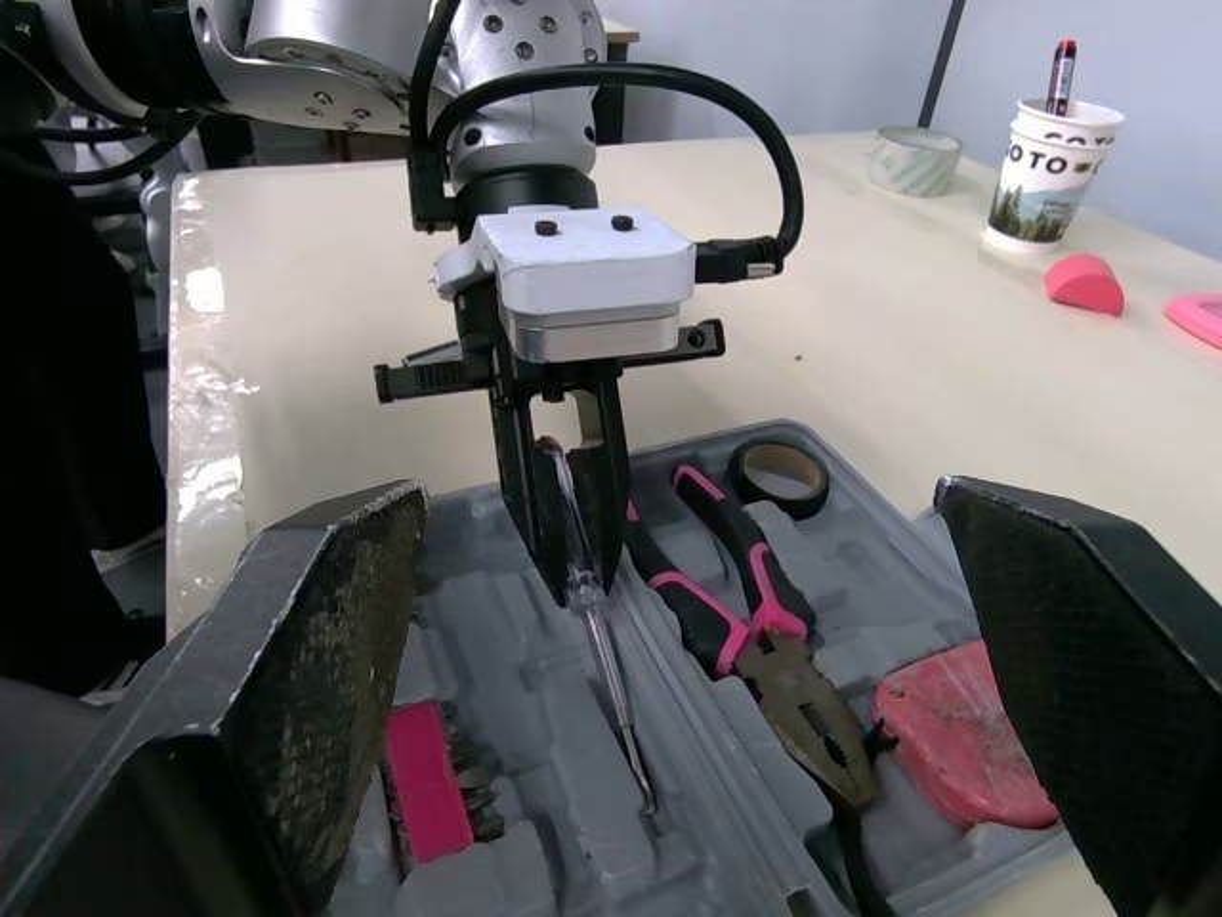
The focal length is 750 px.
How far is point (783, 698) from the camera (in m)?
0.23
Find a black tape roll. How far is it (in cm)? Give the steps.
Pixel: (770, 469)
Edges: (730, 461), (828, 493)
Size in the image = √((828 − 730)² + (493 − 461)²) = 103 px
Real size ≈ 4.3 cm
Depth = focal length × real size / size in the image = 750 × 4.3 / 103 = 31.3 cm
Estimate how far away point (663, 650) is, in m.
0.24
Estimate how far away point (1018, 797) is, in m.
0.20
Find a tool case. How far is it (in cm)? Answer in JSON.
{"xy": [739, 839], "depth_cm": 19.7}
